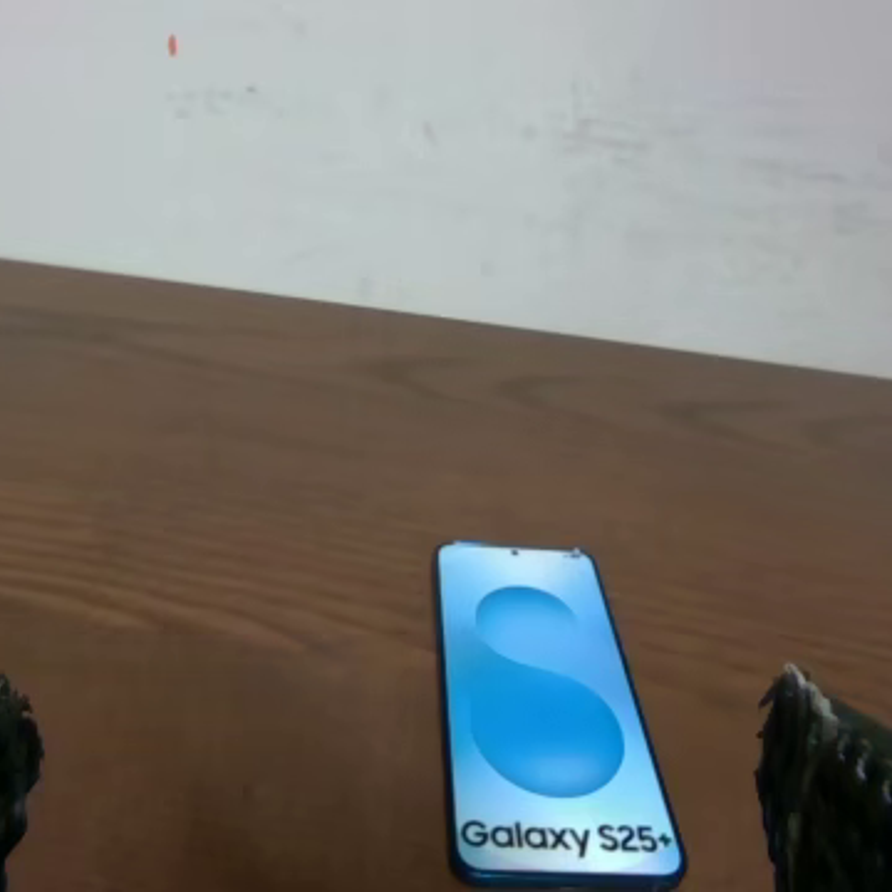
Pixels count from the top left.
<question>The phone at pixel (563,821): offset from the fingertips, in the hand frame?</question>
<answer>Right: 2.0 inches, down: 5.9 inches, forward: 4.3 inches.</answer>
